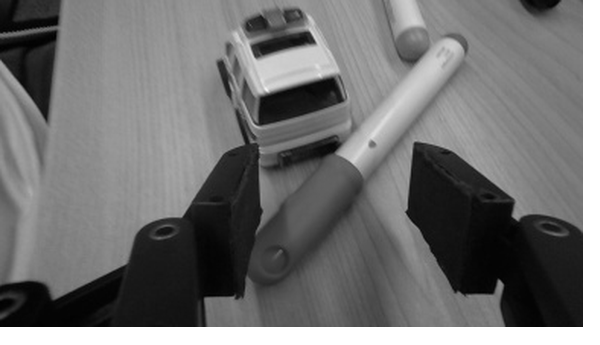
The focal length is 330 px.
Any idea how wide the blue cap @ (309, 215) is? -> 1.6 cm or so.
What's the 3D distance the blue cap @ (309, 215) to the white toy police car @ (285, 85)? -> That's roughly 4.1 cm.
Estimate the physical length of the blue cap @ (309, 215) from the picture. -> Roughly 4.7 cm at its longest.
